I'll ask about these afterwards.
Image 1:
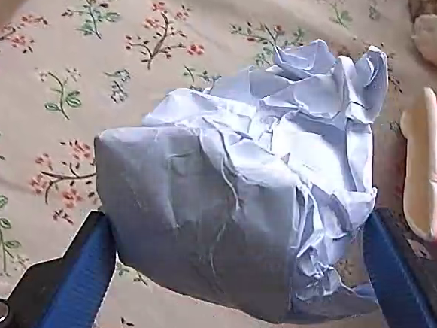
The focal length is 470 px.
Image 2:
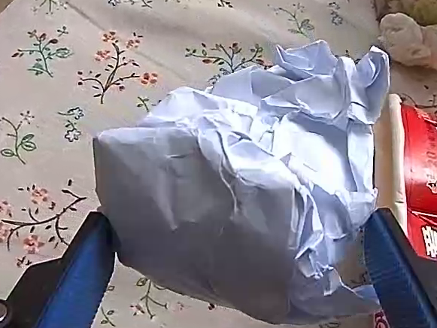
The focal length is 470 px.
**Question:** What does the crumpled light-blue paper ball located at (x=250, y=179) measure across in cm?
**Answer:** 6.9 cm

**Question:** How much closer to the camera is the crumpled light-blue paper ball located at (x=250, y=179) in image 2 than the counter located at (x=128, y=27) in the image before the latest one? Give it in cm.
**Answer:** 21.0 cm

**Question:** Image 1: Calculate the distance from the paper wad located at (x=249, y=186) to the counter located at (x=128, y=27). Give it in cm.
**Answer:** 23.3 cm

